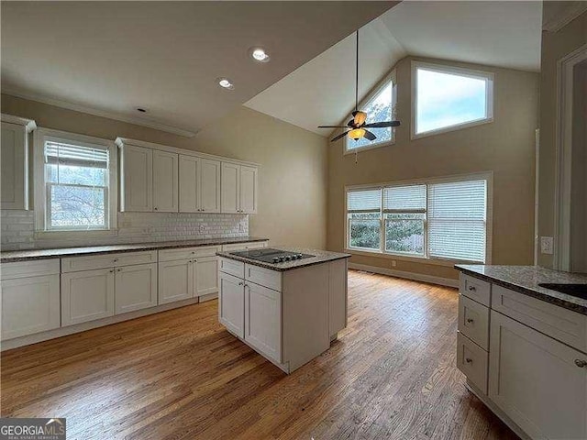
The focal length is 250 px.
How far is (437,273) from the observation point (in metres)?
4.86

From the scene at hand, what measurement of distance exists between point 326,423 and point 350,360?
0.76 meters

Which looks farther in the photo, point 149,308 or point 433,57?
point 433,57

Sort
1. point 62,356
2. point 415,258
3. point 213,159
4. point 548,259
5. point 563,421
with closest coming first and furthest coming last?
point 563,421 < point 548,259 < point 62,356 < point 213,159 < point 415,258

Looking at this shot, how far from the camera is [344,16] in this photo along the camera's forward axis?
173 centimetres

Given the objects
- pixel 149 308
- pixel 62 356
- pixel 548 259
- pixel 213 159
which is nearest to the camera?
pixel 548 259

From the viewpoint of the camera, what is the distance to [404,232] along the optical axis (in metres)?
5.38

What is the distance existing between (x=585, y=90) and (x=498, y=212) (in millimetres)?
2842

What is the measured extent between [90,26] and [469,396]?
393cm

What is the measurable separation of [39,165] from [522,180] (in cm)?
676

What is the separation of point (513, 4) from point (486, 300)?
11.4 ft

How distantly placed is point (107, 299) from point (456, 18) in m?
5.82

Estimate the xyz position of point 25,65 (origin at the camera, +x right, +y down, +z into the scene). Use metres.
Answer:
(-2.55, -1.47, 2.37)

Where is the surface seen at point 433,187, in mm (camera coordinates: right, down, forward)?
(2769, -645, 4922)

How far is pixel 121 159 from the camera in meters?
3.41

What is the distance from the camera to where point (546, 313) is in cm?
125

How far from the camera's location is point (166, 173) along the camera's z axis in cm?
367

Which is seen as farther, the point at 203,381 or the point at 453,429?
the point at 203,381

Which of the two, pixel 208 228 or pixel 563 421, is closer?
pixel 563 421

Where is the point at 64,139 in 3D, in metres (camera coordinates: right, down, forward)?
(-2.92, -1.02, 3.17)

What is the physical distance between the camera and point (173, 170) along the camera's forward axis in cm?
372

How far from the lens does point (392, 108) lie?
18.4ft

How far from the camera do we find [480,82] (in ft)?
14.5
